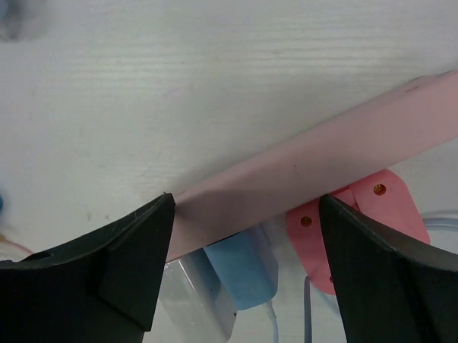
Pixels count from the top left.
* **sensor-to-long pink power strip distance:** 13.0 centimeters
* **left/right shift for the long pink power strip:** Right: 8.2 centimeters
